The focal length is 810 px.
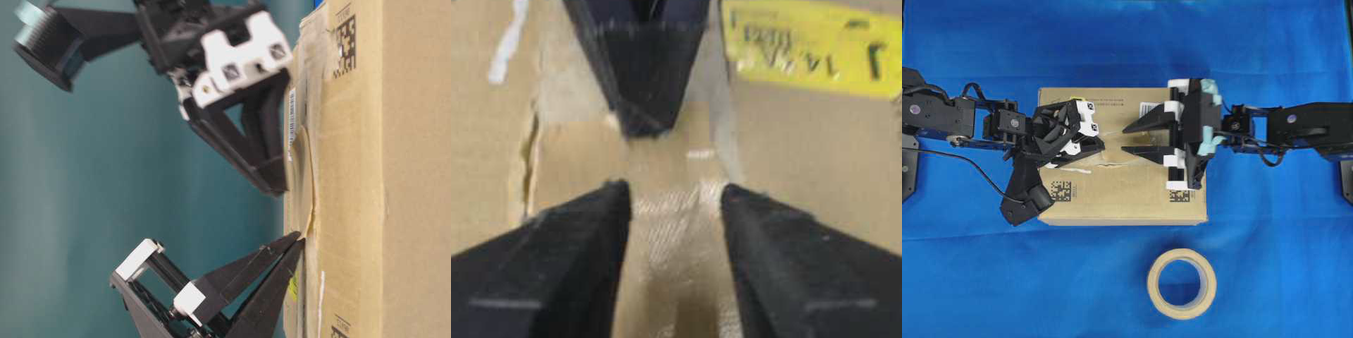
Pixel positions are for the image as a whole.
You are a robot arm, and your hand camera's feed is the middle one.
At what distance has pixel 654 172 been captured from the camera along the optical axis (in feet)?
0.646

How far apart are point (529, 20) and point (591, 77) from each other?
2.7cm

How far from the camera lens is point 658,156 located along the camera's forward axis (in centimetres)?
20.0

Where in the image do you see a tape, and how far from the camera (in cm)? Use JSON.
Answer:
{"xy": [672, 236], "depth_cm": 18.7}

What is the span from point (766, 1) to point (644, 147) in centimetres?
6.7

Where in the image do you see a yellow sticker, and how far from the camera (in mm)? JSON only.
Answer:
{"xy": [824, 45], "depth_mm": 232}

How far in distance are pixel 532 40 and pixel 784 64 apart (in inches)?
2.72

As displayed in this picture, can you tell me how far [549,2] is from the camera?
228 millimetres

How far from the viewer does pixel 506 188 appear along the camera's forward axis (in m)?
0.193

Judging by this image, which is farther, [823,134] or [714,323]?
[823,134]

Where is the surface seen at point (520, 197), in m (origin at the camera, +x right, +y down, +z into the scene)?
(-0.037, 0.007, 0.191)

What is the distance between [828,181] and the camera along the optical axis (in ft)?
0.673

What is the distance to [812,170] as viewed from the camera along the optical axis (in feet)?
0.676

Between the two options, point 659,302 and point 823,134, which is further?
point 823,134

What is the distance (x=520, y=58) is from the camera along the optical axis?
216 millimetres

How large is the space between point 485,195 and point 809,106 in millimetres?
88

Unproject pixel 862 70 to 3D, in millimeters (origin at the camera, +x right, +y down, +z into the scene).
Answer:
(52, -28, 229)

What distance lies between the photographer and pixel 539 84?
0.694 feet
